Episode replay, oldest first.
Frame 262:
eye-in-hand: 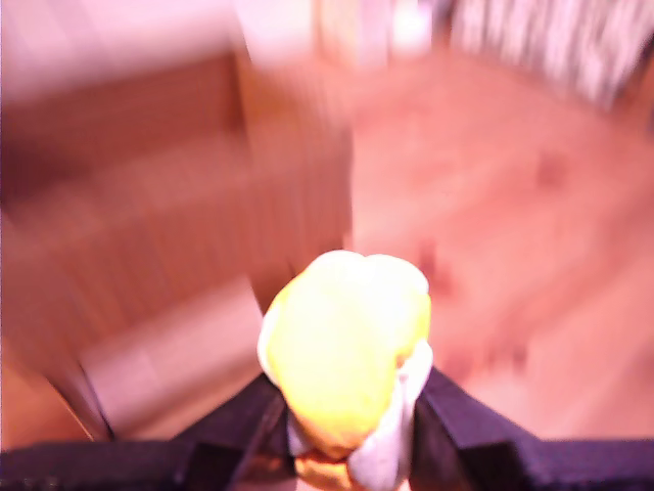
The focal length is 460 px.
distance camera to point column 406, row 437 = 9.8cm
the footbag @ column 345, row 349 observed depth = 9.6cm
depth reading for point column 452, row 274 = 40.8cm
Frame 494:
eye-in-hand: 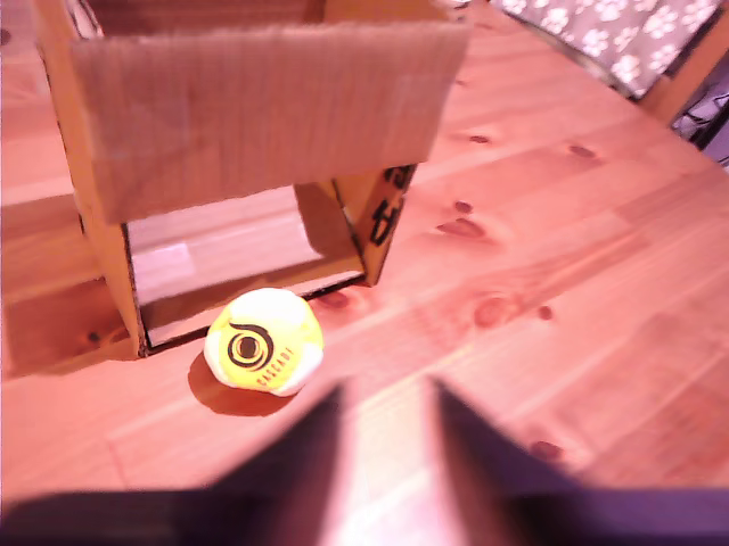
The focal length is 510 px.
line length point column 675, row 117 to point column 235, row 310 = 60.3cm
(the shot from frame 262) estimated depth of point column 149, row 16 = 51.5cm
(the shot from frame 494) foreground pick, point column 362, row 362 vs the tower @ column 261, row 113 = the tower @ column 261, row 113
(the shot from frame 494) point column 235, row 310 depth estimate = 25.1cm
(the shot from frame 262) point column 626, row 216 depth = 46.5cm
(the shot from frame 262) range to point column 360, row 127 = 60.3cm
